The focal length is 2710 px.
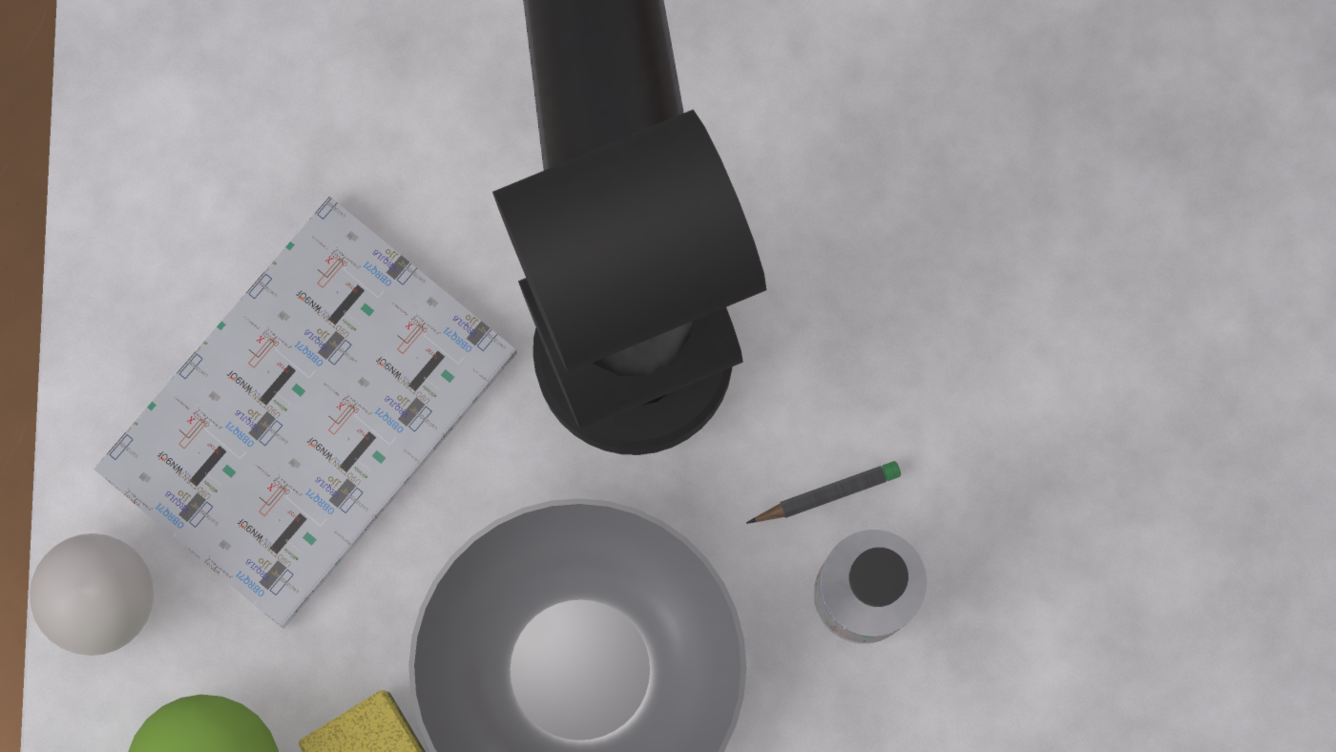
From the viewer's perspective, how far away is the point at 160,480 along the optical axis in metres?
1.517

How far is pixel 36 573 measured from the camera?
1472 millimetres

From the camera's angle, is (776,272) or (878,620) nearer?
(878,620)

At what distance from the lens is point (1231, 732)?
1.506 m

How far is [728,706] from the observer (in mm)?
1474

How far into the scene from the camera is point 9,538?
2300 mm

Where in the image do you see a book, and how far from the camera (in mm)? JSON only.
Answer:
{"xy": [305, 411], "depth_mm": 1523}

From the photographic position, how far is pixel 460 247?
5.084 feet

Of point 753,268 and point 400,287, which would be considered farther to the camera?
point 400,287

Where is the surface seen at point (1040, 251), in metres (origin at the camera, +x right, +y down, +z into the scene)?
(0.213, -0.071, 1.548)

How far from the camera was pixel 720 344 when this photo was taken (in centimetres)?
139.3

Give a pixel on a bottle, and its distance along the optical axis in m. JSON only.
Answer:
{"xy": [869, 586], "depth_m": 1.395}

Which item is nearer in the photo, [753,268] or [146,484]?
[753,268]

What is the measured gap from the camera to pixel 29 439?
2.313 metres

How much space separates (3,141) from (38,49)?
8.7cm

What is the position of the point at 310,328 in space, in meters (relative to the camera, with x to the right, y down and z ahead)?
(-0.202, -0.027, 1.530)

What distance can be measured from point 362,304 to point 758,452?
0.239 metres

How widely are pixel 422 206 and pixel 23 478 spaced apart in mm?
877

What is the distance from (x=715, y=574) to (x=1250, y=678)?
0.306 m
